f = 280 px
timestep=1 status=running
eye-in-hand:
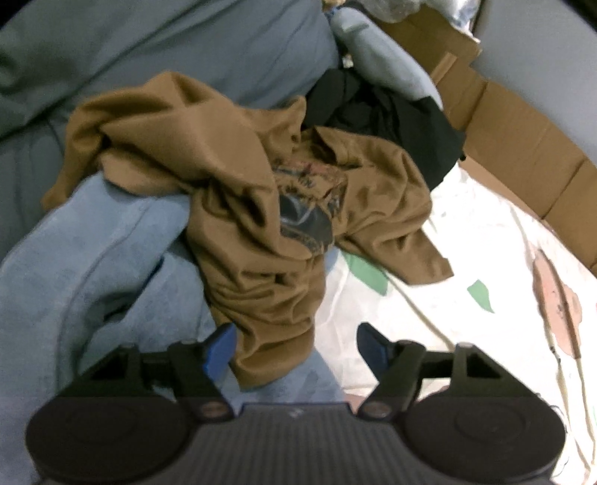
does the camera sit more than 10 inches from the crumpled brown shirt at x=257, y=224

No

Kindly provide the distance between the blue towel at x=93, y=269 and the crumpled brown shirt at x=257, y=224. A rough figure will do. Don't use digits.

Four inches

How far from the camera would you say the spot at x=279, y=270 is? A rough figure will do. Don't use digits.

Eight inches

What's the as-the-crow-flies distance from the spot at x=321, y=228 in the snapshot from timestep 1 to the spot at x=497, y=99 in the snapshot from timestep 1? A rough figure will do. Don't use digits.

Twenty-two inches

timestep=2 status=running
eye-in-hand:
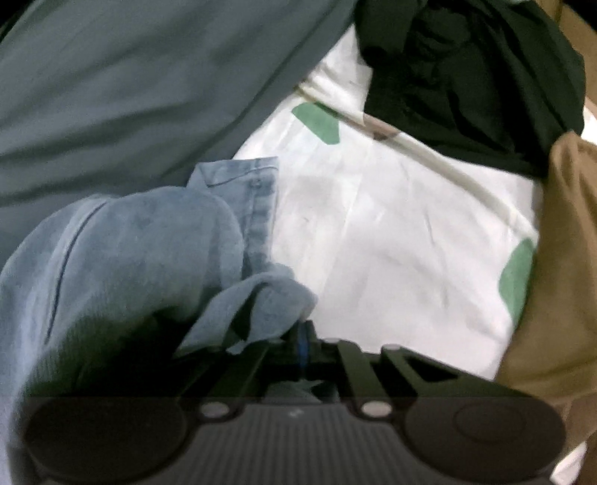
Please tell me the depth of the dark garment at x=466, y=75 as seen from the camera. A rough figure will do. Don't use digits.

Six inches

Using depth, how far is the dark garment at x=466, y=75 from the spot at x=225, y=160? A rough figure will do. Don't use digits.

Eight inches

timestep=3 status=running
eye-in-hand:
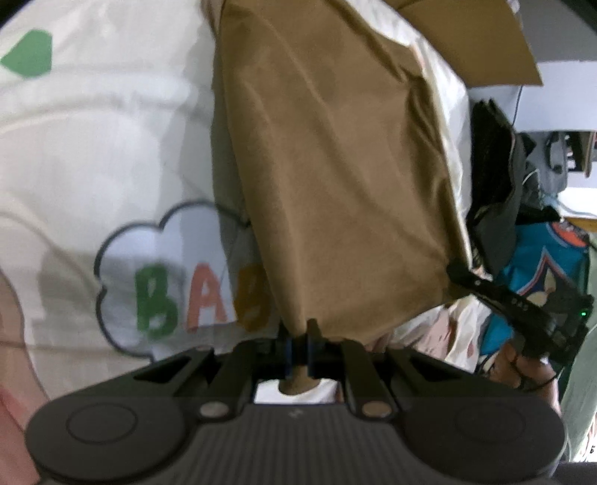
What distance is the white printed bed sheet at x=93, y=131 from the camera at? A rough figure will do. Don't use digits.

Four inches

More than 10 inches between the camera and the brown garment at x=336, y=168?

No

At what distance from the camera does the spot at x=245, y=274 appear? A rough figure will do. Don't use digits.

Six inches

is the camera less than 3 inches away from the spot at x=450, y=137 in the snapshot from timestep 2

No

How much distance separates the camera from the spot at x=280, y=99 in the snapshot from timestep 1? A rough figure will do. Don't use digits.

Fourteen inches

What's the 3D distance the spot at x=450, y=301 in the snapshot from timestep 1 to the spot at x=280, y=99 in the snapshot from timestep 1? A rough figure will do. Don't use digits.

Fourteen inches

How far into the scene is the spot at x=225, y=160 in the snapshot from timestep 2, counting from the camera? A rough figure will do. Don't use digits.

Eight inches

